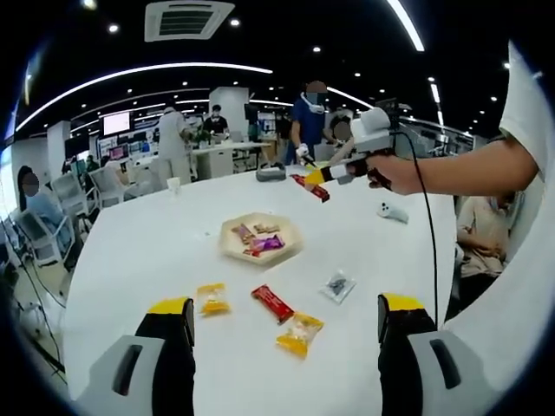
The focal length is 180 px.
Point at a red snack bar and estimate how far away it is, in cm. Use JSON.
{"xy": [273, 303], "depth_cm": 28.6}
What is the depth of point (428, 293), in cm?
28.2
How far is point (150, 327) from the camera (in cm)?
6.0
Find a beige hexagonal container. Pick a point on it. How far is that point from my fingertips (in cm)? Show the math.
Where the fingertips would meet: at (278, 283), depth ≈ 12.4 cm
Beige hexagonal container: at (226, 249), depth ≈ 41.4 cm
Forward = object depth − fingertip depth = 41.4 − 12.4 = 29.0 cm
Right of the fingertips ≈ -12.9 cm
Down from the fingertips ≈ 3.5 cm
Straight-line distance = √(forward² + right² + down²) = √(29.0² + (-12.9)² + 3.5²) = 31.9 cm
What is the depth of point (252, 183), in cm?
94.7
